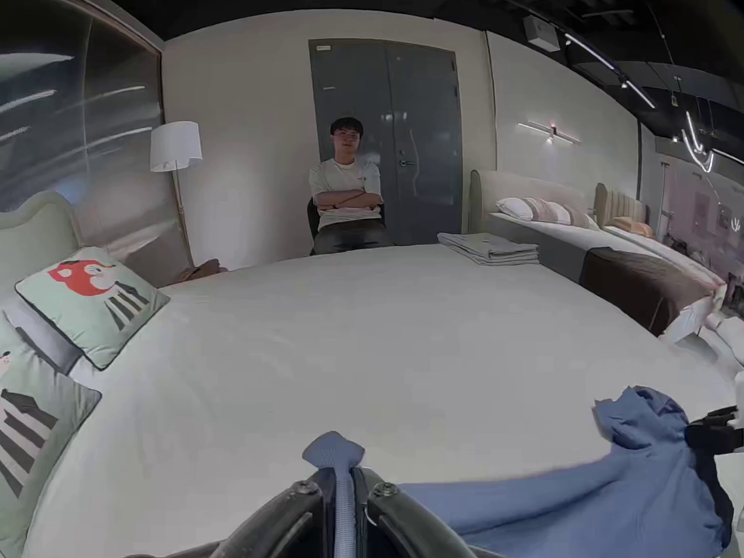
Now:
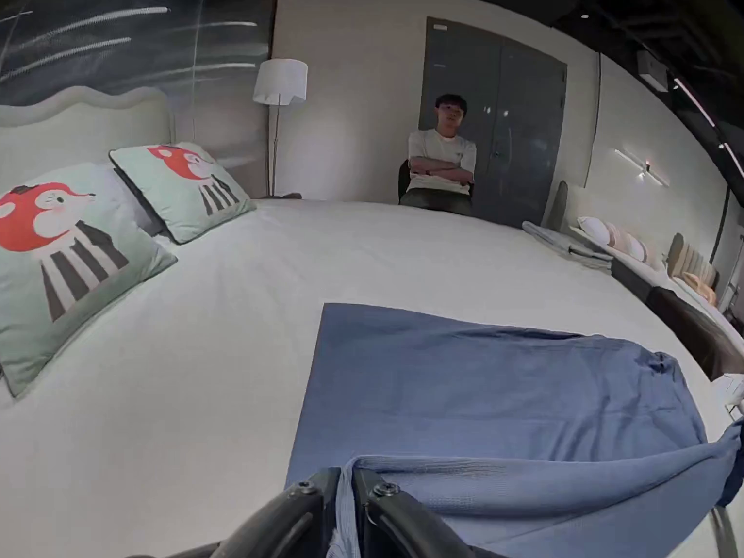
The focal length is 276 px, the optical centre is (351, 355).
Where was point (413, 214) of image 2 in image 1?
[326, 263]
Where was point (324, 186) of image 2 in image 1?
[240, 240]
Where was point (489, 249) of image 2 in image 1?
[402, 289]
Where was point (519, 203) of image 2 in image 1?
[434, 203]
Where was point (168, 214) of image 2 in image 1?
[83, 341]
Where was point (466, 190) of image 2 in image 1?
[377, 214]
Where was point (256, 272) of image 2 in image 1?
[168, 405]
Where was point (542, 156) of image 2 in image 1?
[447, 152]
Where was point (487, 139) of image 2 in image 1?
[390, 150]
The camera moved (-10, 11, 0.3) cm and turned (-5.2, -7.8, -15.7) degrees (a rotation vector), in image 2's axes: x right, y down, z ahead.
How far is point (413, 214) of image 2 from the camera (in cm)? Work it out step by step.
Match in image 1: (326, 263)
Lens distortion: too large to triangulate
Depth ≈ 91.3 cm
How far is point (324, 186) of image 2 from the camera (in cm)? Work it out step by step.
Match in image 1: (240, 240)
Lens distortion: too large to triangulate
Depth ≈ 219.7 cm
